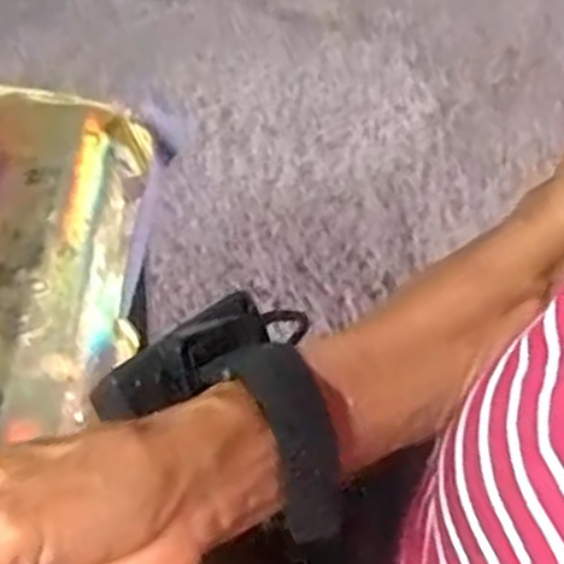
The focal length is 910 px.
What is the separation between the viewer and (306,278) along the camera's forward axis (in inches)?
49.17

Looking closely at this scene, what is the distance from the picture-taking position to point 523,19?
1.636 metres

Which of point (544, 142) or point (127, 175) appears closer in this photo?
point (127, 175)

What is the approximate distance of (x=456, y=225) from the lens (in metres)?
1.363

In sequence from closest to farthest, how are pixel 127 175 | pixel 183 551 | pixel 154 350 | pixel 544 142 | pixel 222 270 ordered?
pixel 183 551
pixel 154 350
pixel 127 175
pixel 222 270
pixel 544 142

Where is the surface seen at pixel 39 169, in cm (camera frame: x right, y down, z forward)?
(-15.4, -7.1, 56.6)

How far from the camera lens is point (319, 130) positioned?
4.937 ft

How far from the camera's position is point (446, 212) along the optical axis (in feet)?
4.502

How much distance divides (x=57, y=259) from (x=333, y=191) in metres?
0.910

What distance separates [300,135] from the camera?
4.908 feet

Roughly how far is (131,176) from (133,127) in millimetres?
37

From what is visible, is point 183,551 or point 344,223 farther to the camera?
point 344,223

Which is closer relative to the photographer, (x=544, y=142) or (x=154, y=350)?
(x=154, y=350)

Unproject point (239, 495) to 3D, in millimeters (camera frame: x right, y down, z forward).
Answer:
(-13, 66, 276)

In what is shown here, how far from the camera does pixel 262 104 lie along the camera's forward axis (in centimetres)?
153.4

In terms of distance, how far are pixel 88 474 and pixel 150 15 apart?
152.7cm

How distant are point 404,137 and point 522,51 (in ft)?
0.906

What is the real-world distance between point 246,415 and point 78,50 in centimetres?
137.2

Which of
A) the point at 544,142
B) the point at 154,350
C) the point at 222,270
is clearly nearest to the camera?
the point at 154,350

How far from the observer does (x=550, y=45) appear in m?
1.597

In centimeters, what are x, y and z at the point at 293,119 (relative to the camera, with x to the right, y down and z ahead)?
(1.5, -26.2, 151.5)

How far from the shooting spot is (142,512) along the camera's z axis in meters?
0.249
